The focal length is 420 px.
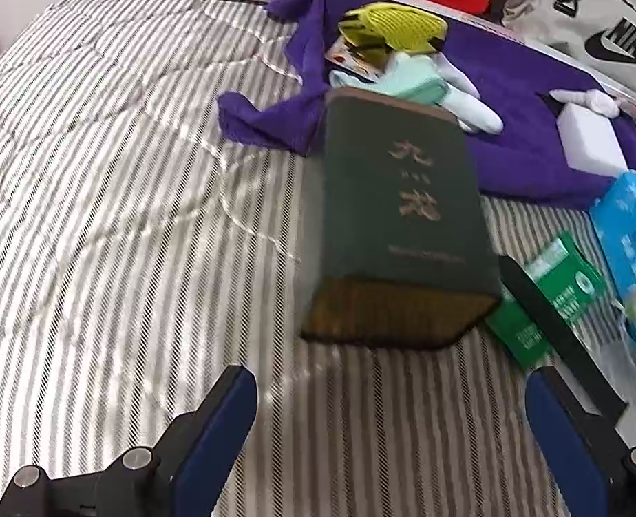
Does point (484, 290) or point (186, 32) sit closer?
point (484, 290)

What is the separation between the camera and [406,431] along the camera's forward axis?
183mm

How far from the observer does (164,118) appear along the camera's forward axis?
25.9 centimetres

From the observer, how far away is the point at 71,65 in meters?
0.27

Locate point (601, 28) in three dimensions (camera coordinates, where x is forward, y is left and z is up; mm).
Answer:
(384, -342, 297)

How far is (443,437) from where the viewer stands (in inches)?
7.23

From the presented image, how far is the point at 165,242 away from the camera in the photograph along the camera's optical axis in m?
0.21

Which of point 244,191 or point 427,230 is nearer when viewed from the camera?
point 427,230

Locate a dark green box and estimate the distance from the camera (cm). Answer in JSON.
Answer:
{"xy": [399, 216], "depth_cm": 16.7}

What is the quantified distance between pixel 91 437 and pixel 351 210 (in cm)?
14.9

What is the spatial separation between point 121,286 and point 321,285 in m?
0.11

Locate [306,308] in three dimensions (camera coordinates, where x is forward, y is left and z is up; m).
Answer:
(0.171, 0.005, -0.020)

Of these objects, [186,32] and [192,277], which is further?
[186,32]

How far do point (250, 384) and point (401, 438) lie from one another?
0.10 meters

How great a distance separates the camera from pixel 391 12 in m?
0.24

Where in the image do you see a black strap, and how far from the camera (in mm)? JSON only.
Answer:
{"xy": [558, 334], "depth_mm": 222}

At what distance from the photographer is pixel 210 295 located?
20.1cm

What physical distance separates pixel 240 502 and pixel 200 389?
0.05 meters

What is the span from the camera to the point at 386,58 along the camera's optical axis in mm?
305
